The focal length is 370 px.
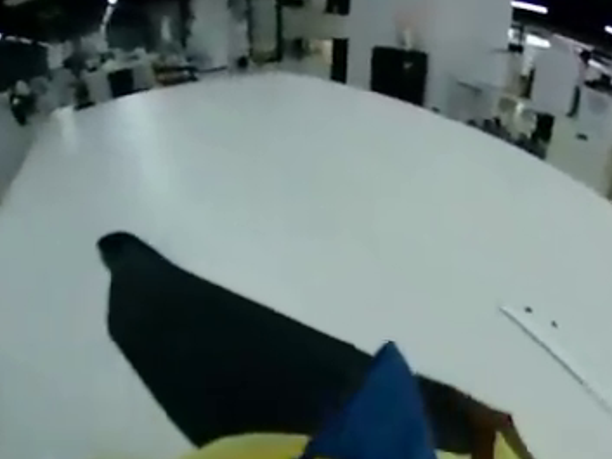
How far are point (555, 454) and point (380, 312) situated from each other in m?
0.208

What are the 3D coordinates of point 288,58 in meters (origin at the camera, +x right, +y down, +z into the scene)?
(-0.261, -2.869, 5.568)

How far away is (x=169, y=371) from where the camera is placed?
0.859ft

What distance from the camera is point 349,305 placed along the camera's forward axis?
33.8 cm

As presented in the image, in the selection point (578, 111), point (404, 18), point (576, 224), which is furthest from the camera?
point (404, 18)

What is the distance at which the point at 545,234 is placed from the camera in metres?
0.480

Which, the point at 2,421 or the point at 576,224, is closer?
the point at 2,421

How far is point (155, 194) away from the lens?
0.536 m

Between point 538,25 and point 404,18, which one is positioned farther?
point 538,25

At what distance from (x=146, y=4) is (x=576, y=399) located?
597.0cm

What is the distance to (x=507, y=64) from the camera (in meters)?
1.971

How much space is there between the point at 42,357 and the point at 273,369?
0.224 metres

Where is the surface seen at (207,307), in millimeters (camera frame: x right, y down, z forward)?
(-93, 72, 326)

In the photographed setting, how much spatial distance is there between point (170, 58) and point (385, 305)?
5.685m

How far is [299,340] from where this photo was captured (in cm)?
29.6

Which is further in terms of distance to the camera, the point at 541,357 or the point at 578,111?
the point at 578,111

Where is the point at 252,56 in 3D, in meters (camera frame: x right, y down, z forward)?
(-0.844, -2.897, 5.495)

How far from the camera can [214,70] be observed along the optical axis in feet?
17.327

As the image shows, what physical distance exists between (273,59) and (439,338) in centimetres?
612.4

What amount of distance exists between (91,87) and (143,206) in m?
4.489

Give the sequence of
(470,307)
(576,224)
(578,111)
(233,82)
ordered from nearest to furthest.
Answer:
(470,307) < (576,224) < (233,82) < (578,111)

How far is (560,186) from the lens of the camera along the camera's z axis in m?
0.671

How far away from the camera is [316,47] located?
5261mm
